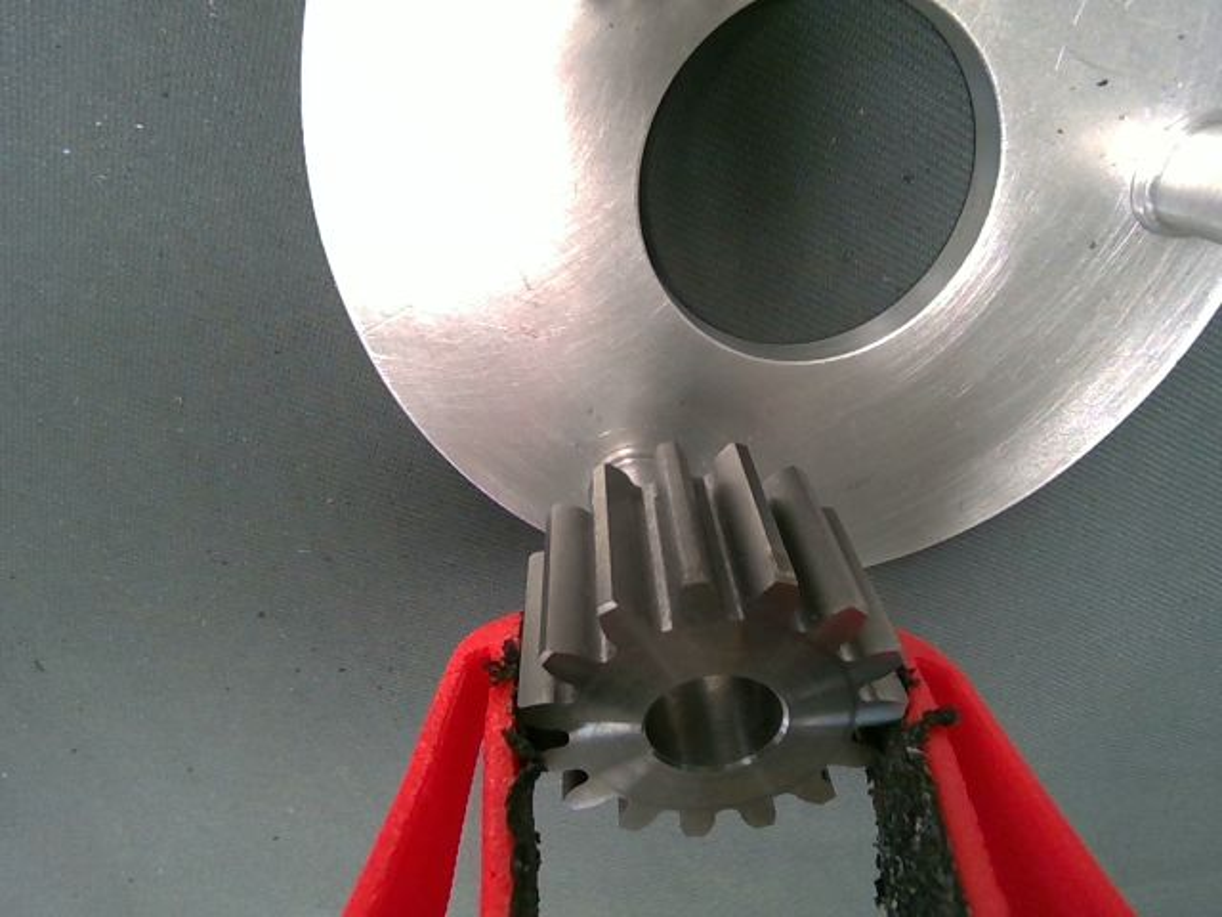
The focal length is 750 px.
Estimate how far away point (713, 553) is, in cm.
7.5
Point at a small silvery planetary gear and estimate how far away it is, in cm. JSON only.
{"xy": [711, 644], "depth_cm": 7.3}
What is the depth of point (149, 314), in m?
0.110
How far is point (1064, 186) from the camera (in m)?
0.106
